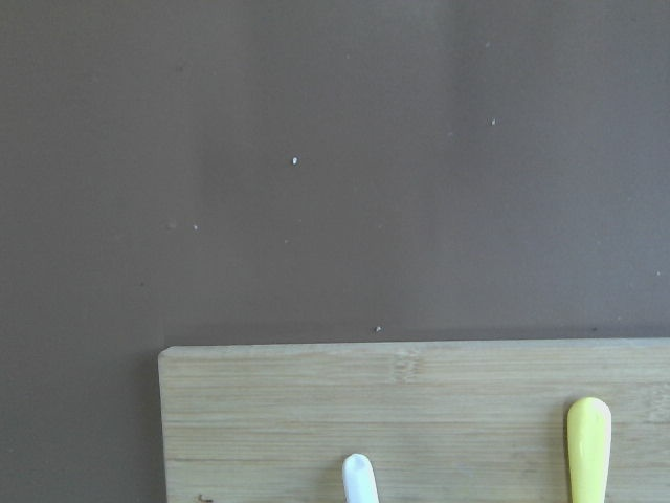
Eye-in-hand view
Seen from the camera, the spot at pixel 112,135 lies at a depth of 293 mm.
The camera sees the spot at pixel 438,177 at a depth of 275 mm.
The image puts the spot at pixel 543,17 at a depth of 264 mm.
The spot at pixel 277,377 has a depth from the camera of 274 mm.
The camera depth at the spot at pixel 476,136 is 272 mm.
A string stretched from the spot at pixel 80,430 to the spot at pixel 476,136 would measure 302 mm.
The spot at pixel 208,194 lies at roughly 290 mm from the camera.
